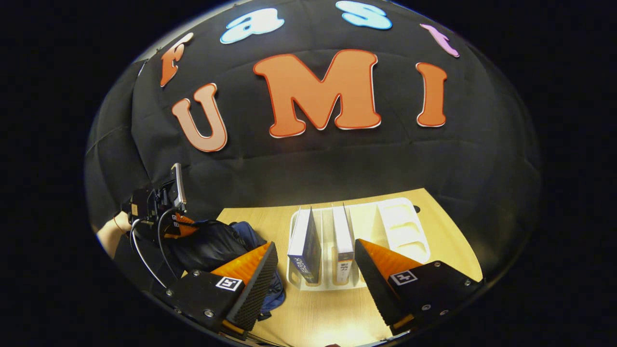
Operator: How far into the scene is point (x=388, y=223), counting from the camera? Roughly is fine. Answer in a sentence.
Robot: The distance from the camera to point (x=388, y=223) comes out to 0.35 m.
Operator: In this picture, how far from the camera is point (x=298, y=68)? Roughly is fine. Answer in a sentence.
Robot: The estimated depth of point (x=298, y=68) from the camera is 0.33 m.
Operator: is point (x=370, y=215) more distant from the lens than point (x=256, y=286)
Yes or no?
Robot: Yes
Operator: Answer this for the image: point (x=434, y=180) closer to the camera than point (x=359, y=220)? Yes or no?
Robot: No
Operator: 0.9 m — is point (x=338, y=85) closer than that to the camera? Yes or no?
Robot: Yes
Operator: How far is it from point (x=338, y=85) over to point (x=370, y=215)? Roughly is fine. Answer in a sentence.
Robot: The 3D distance between point (x=338, y=85) and point (x=370, y=215) comes to 0.44 m.
Operator: If you measured straight from point (x=298, y=68) to point (x=388, y=223) with a ruler, what would you get? Roughly is fine. Answer in a sentence.
Robot: The real-world distance between point (x=298, y=68) and point (x=388, y=223) is approximately 0.54 m.
